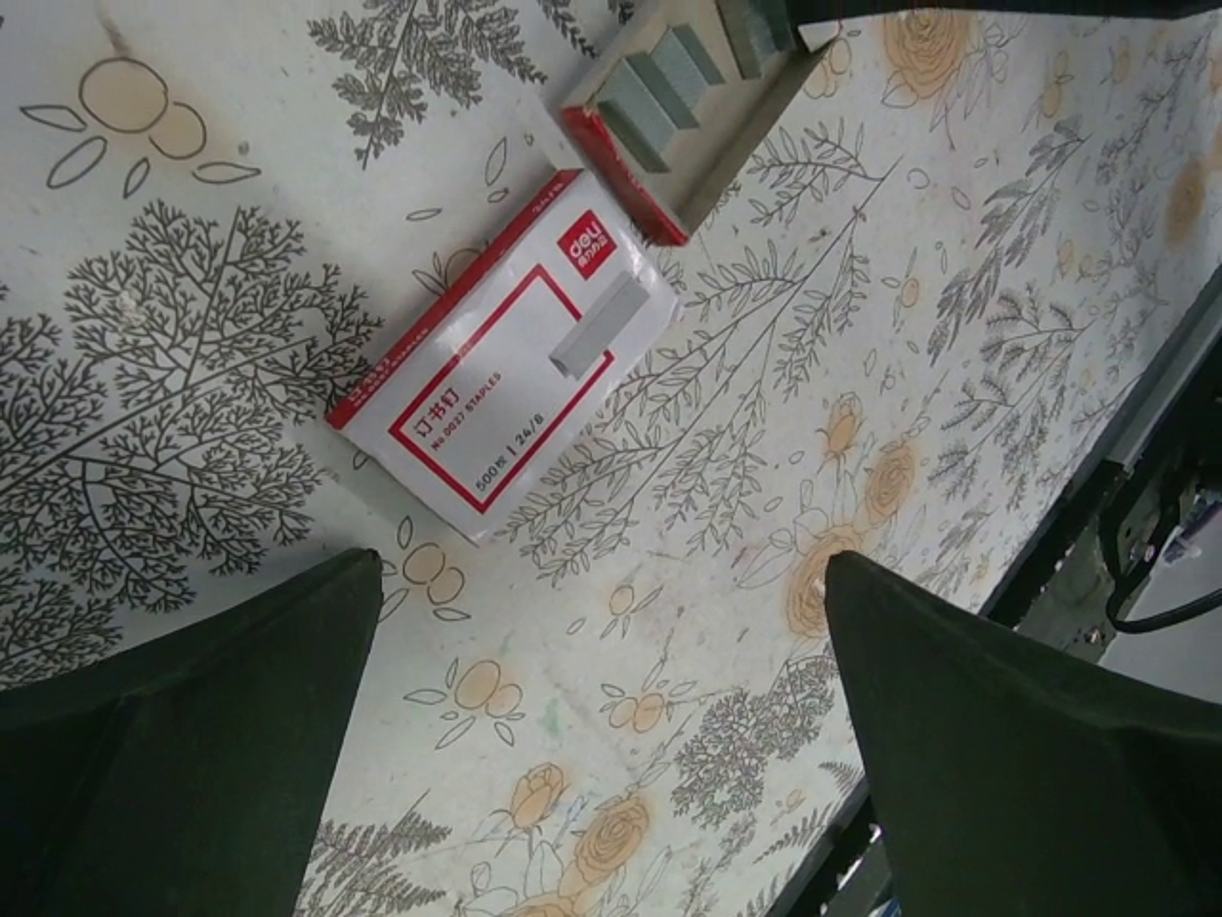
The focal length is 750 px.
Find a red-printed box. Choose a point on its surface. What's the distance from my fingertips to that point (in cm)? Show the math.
Where the fingertips would meet: pixel (596, 561), depth ≈ 14.9 cm
Red-printed box: pixel (499, 377), depth ≈ 14.2 cm
Ahead = object depth - fingertip depth = 14.2 - 14.9 = -0.7 cm
Right of the fingertips ≈ -1.8 cm
Down from the fingertips ≈ -3.6 cm
Straight-line distance = √(ahead² + right² + down²) = √((-0.7)² + (-1.8)² + (-3.6)²) = 4.1 cm
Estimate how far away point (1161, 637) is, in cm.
50.5
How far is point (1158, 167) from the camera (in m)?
0.31
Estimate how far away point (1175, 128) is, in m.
0.31
